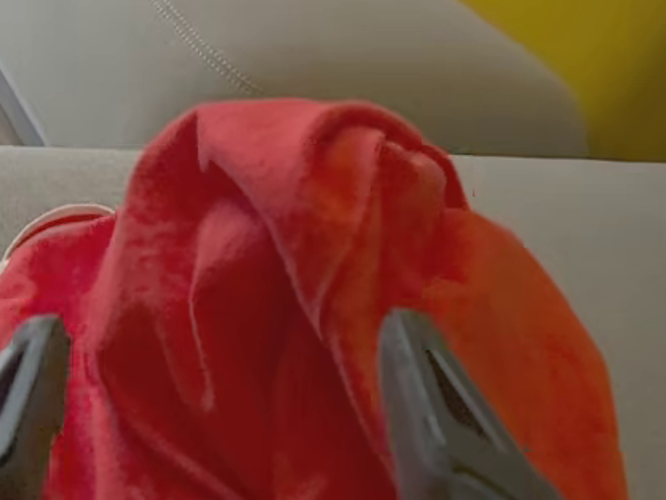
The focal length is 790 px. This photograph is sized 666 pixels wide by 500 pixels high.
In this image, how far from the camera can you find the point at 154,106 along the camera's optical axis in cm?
66.6

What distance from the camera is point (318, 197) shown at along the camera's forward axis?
0.134 meters

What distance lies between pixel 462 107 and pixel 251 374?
645 millimetres

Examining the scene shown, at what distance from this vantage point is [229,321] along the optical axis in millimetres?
139

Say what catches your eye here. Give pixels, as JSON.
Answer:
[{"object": "clothing", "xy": [296, 403]}]

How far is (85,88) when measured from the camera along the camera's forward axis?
76.2 cm

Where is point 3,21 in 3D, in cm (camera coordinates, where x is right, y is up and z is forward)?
(-39.8, 27.8, 90.0)

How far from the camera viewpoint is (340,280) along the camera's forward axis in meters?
0.129

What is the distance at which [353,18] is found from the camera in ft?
2.498

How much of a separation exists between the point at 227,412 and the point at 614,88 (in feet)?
2.894

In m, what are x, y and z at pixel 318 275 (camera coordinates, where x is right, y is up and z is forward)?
(-0.003, -0.004, 0.129)

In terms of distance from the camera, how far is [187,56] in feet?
2.122

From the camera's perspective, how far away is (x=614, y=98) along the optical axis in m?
0.928
